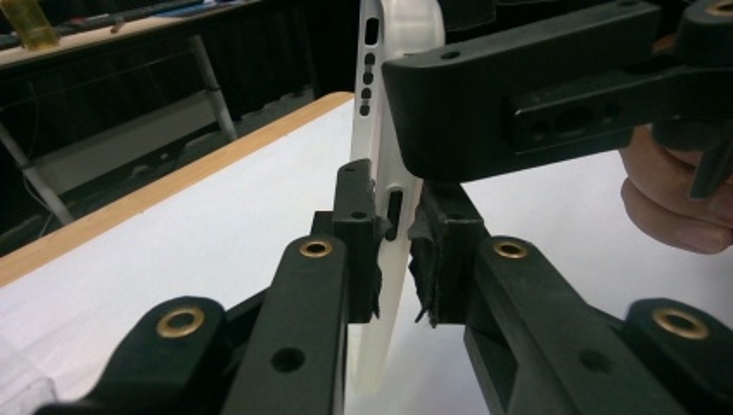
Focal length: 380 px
Looking at the spot at <244, 210> and the spot at <64, 369>, the one further back is the spot at <244, 210>.
The distance of the spot at <244, 210> from the spot at <441, 396> is about 25.4 centimetres.
The spot at <50, 82> sits 144.2 centimetres from the camera.
In this image, the depth of the spot at <626, 287> is roughly 23.9 centimetres.
